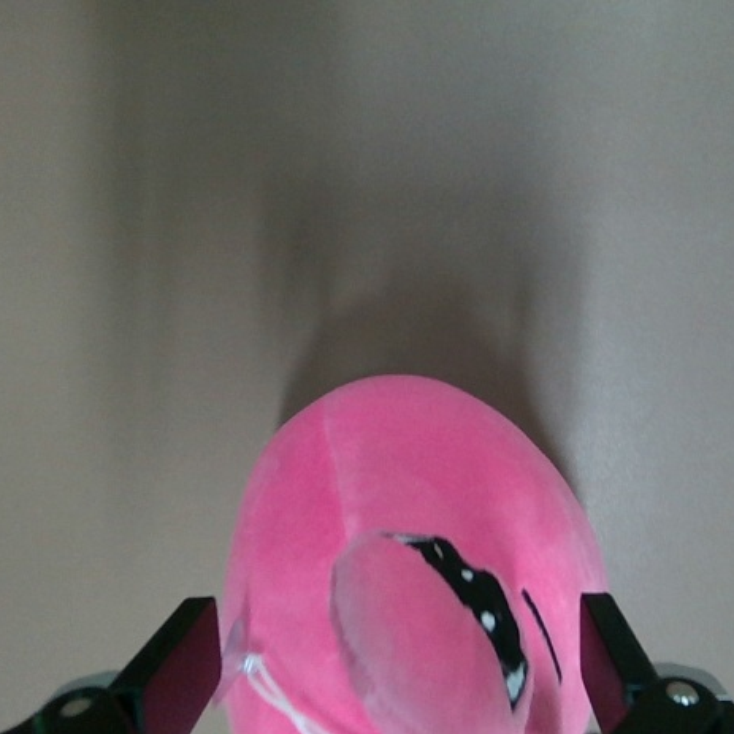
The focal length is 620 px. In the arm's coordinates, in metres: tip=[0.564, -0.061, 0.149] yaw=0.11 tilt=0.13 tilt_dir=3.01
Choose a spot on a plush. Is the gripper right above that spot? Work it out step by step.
Plush: pixel (405, 525)
Where the gripper would land: (400, 606)
Offset right in the picture ≈ -0.002 m
Offset up in the picture ≈ 0.015 m
Picture right, in the arm's axes = (cos(yaw), sin(yaw)) = (cos(0.11), sin(0.11)) = (0.994, 0.110)
Picture up, in the arm's axes = (-sin(yaw), cos(yaw)) = (-0.110, 0.994)
Move = offset right × picture right + offset up × picture up = -0.002 × (0.994, 0.110) + 0.015 × (-0.110, 0.994) = (-0.004, 0.015) m
Goal = tip + move = (0.564, -0.061) + (-0.004, 0.015) = (0.560, -0.046) m
Distance to move = √((-0.004)² + 0.015²) = 0.016 m
Lined up (within 0.02 m)? 0.016 < 0.02, so yes
